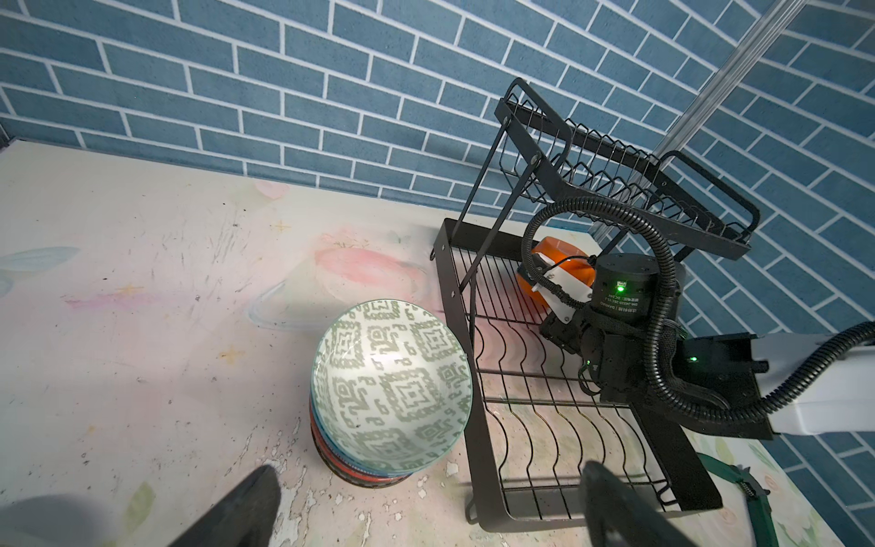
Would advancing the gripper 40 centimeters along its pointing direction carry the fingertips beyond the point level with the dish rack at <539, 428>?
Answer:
Yes.
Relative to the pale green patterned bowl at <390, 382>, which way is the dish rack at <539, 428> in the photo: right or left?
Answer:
right
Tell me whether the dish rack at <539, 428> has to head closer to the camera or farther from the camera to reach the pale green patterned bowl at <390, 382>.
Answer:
closer
